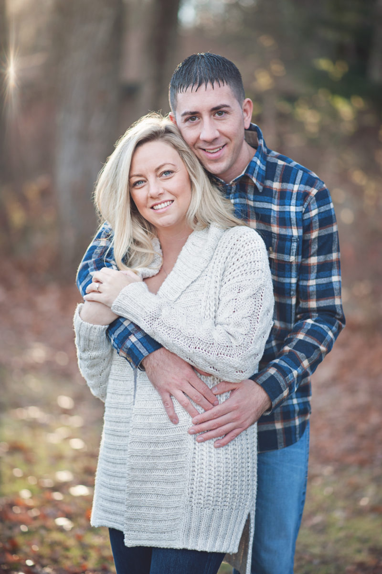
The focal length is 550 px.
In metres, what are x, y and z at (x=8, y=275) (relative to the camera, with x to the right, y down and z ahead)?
(-3.16, -0.20, 9.47)

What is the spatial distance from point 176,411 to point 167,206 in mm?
852

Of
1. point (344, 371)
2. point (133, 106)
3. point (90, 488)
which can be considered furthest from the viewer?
point (133, 106)

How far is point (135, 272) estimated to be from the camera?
2.38 meters

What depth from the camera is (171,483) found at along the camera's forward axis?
2041 millimetres

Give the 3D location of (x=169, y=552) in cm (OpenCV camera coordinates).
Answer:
(-8, 99, 204)

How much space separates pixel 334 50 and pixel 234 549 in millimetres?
9154

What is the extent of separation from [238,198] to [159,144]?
0.44 meters

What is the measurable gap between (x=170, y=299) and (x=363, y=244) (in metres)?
7.77

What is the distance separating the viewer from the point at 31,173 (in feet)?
39.9

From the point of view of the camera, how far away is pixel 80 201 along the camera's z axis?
29.0 ft

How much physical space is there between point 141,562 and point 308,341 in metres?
1.12

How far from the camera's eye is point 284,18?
30.9 ft

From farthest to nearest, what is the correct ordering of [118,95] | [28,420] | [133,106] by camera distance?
[133,106] > [118,95] > [28,420]

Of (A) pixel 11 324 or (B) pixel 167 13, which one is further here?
(B) pixel 167 13

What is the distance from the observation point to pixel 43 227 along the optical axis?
33.7 ft

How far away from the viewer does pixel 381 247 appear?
922 cm

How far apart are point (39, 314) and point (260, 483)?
6.41 m

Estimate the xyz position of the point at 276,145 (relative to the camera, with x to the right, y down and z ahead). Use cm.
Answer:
(160, -264, 1022)

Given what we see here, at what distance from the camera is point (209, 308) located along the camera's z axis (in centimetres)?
213

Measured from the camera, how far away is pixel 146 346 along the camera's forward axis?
84.7 inches

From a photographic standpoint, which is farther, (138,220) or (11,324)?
(11,324)

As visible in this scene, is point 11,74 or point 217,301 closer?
point 217,301
